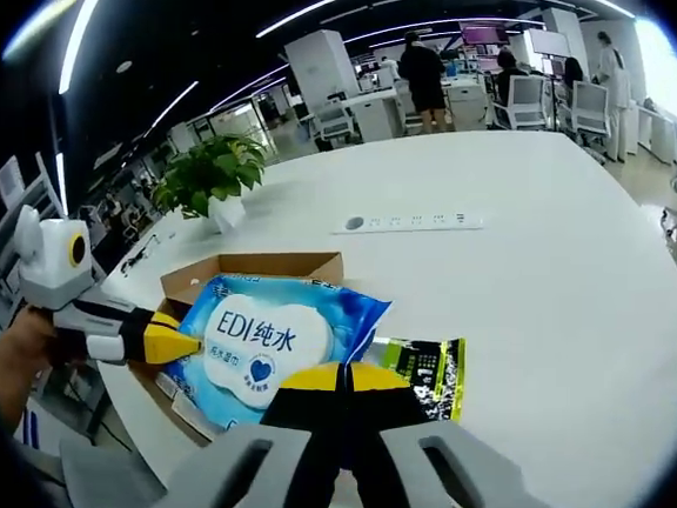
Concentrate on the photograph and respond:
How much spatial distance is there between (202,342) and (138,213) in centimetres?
615.0

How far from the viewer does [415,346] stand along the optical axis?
0.264 m

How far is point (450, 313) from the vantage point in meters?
0.280

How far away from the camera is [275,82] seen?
15.604 ft

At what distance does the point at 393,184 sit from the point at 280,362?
54.5cm

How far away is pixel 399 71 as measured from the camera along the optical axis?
199.1cm

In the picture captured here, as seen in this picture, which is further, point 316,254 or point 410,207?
point 410,207

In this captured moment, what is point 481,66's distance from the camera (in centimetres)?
189.8

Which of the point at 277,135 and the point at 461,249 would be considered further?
the point at 277,135

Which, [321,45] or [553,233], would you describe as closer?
[553,233]

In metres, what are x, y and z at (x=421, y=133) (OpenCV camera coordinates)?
(0.971, -1.429, 2.569)

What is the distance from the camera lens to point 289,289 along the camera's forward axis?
0.531ft

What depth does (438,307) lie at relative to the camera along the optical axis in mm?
294

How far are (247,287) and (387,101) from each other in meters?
3.111

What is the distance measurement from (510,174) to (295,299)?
0.570 meters

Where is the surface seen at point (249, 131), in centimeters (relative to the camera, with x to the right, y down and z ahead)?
(-225.7, -309.9, 543.3)

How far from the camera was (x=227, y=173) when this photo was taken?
1.921 feet

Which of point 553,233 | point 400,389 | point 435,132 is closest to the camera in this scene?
point 400,389

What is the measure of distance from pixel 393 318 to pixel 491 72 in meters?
3.054

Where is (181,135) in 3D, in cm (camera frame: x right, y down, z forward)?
(-410.1, -306.4, 496.3)

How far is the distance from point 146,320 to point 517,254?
0.453m

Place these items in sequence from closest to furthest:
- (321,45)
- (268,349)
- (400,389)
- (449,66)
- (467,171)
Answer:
1. (400,389)
2. (268,349)
3. (467,171)
4. (449,66)
5. (321,45)

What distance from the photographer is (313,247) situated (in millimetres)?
492
